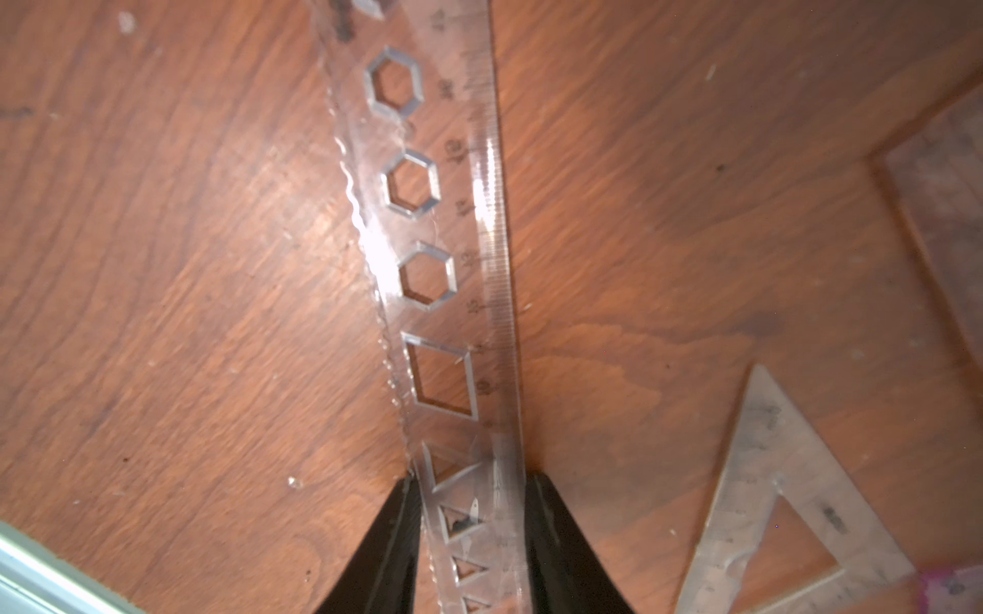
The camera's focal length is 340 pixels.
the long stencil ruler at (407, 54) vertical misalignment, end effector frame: up 0.098 m
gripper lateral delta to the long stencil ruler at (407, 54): left 0.014 m
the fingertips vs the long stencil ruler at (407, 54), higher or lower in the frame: lower
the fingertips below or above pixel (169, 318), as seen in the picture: below
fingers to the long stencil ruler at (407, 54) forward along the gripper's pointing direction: 0.012 m
